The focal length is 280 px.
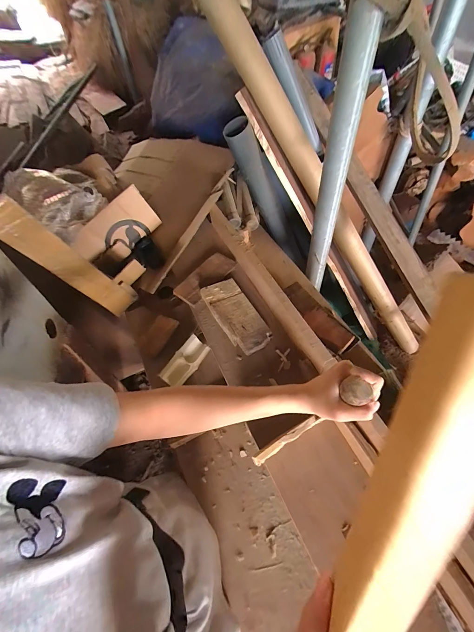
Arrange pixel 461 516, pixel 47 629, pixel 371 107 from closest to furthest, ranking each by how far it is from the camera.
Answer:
pixel 461 516
pixel 47 629
pixel 371 107

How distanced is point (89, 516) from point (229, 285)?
0.604 m

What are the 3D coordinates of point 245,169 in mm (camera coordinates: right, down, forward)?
(29, -503, 961)

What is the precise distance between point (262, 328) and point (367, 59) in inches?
21.70

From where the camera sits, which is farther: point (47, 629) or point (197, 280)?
point (197, 280)

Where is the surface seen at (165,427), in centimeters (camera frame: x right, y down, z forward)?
(-9.1, 14.1, 35.4)

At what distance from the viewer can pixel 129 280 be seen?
0.813m

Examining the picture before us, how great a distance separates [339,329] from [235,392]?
43.6cm

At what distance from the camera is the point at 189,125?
111.1 centimetres

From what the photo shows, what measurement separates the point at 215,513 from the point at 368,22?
3.031 ft

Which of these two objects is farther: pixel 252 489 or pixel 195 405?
pixel 252 489

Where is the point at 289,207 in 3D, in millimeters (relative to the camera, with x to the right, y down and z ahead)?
(198, -409, 1061)

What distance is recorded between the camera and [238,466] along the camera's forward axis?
61.0 centimetres

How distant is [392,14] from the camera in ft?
1.465

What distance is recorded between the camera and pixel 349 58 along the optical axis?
1.648 ft

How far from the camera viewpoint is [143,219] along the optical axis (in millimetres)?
863

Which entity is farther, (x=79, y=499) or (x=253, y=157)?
(x=253, y=157)

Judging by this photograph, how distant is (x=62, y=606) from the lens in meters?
0.170

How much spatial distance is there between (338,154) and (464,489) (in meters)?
0.691

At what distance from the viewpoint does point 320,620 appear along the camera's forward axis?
0.564 feet

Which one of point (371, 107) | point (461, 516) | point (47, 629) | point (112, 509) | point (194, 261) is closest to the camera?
point (461, 516)

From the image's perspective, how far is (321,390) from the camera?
1.114ft

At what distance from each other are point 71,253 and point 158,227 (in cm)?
35.5
